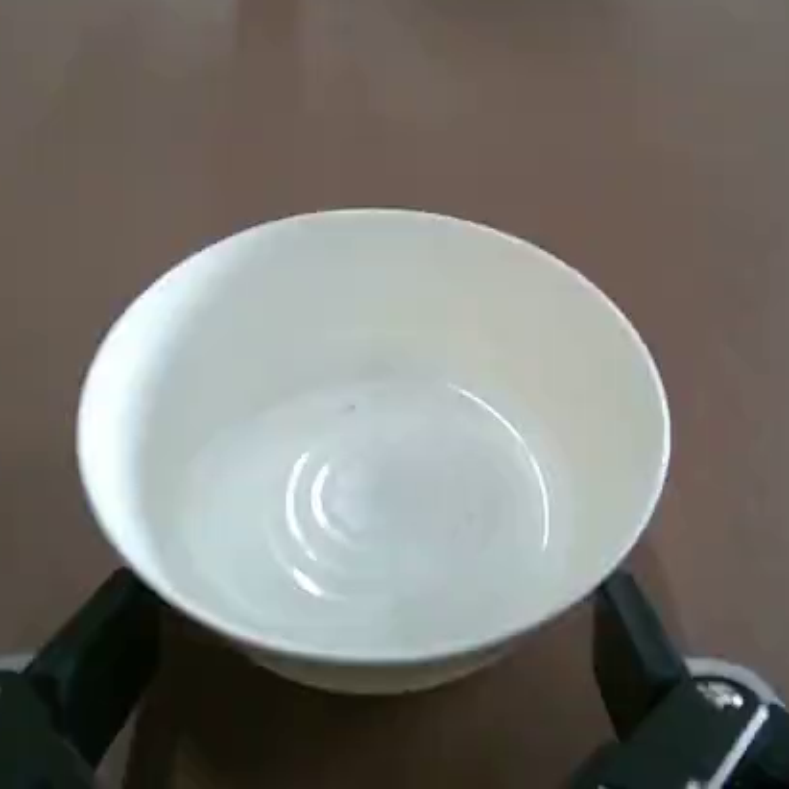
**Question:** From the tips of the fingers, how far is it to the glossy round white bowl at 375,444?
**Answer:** About 4.3 cm.

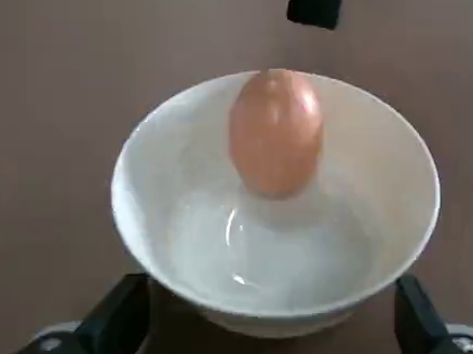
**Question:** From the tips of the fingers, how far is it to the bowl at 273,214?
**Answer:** About 4.1 cm.

